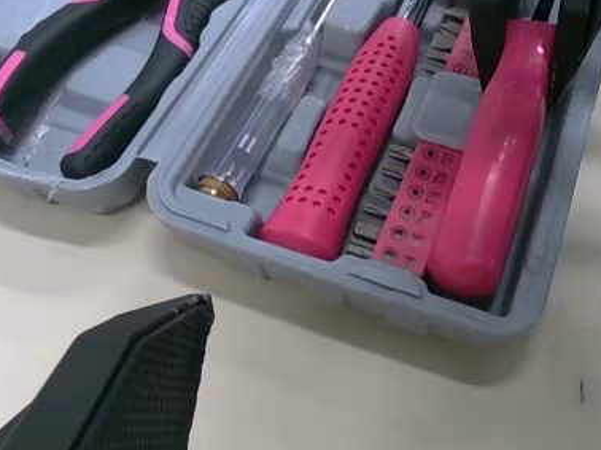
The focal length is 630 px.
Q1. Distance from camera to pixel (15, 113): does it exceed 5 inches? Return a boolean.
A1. True

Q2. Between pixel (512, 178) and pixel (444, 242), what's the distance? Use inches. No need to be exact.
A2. 1 inch

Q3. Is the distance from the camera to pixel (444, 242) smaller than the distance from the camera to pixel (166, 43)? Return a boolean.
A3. True

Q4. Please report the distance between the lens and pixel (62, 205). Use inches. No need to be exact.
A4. 8 inches

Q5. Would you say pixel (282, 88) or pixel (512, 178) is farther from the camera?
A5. Pixel (282, 88)

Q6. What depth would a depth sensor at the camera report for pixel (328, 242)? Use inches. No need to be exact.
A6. 7 inches

